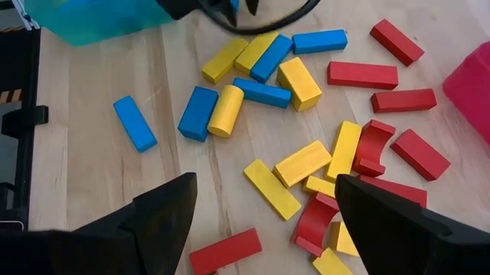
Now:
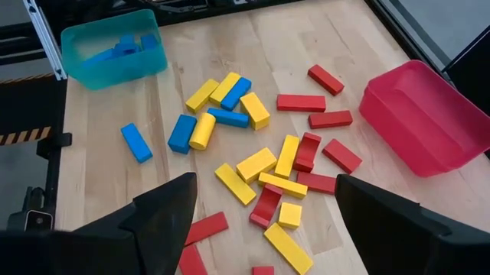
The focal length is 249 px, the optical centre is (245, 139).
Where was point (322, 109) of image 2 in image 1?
[393, 85]
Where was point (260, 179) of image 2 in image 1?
[308, 185]
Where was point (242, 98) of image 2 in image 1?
[282, 66]
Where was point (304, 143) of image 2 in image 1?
[369, 135]
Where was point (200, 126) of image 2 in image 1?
[223, 104]
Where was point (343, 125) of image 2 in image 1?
[420, 110]
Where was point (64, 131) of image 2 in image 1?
[38, 102]
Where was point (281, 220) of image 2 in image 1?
[339, 249]
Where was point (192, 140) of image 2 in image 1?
[212, 124]
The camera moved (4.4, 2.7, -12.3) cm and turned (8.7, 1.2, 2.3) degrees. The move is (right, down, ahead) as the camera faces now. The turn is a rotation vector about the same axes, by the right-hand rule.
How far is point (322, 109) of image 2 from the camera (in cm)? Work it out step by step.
Match in image 1: (393, 85)
Lens distortion: small
Without the rotation = (393, 85) rotated by (-8.7, -1.2, -2.3) degrees = (381, 118)
Parallax in x = 381 - 322 = 59 px
Pixels from centre = 381 - 245 = 136 px
Depth = (focal length * move right - pixels from centre * move ahead) / parallax = (249 * 4.4 - 136 * (-12.3)) / 59 = (1095.6 - (-1672.8)) / 59 = 2768.4 / 59 = 46.9 cm
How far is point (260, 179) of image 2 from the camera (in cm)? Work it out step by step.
Match in image 1: (308, 185)
Lens distortion: small
Without the rotation = (308, 185) rotated by (-8.7, -1.2, -2.3) degrees = (308, 223)
Parallax in x = 308 - 260 = 48 px
Pixels from centre = 308 - 245 = 63 px
Depth = (focal length * move right - pixels from centre * move ahead) / parallax = (249 * 4.4 - 63 * (-12.3)) / 48 = (1095.6 - (-774.9)) / 48 = 1870.5 / 48 = 39.0 cm
